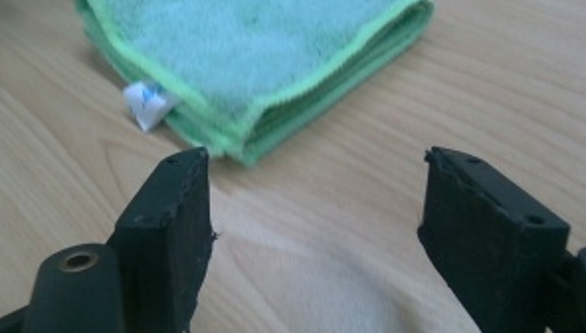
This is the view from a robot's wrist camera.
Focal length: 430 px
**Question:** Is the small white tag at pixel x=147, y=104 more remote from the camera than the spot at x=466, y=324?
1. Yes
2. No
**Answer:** 1

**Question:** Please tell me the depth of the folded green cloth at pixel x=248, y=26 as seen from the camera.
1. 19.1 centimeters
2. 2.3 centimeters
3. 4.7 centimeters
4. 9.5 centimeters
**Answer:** 1

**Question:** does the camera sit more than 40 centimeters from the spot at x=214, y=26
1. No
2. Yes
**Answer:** 1

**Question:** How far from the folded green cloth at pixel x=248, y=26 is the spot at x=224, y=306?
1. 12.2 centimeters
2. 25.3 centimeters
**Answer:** 1

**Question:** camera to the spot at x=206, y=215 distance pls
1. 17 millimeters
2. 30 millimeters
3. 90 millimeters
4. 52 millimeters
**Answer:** 3

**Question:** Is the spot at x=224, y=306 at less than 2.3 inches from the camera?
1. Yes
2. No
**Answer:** 2

